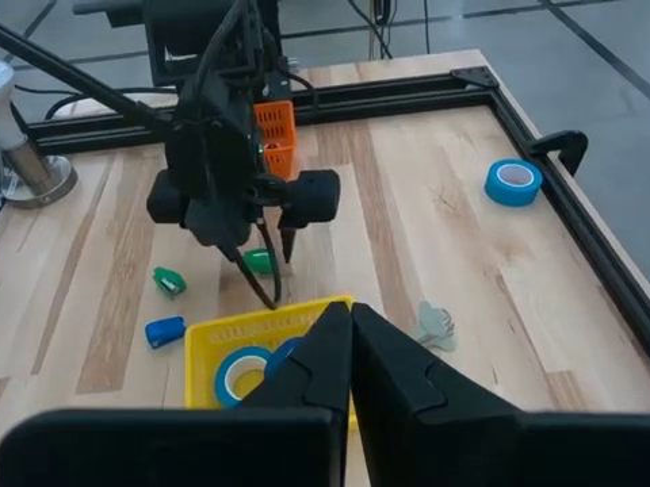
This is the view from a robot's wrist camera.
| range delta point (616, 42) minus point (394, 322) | 208.9 cm |
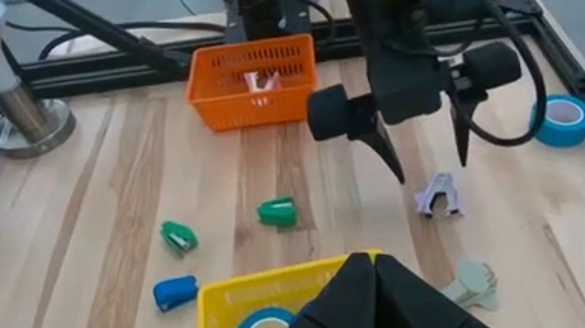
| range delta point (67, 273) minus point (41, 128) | -14.8 cm |
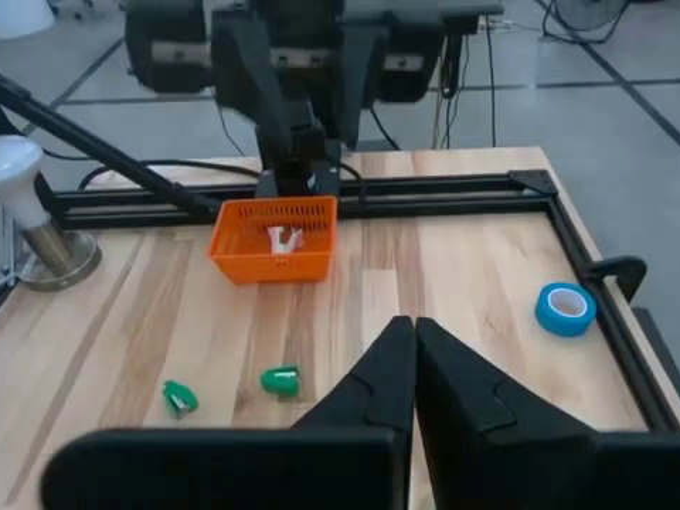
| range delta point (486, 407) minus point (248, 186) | -66.0 cm |
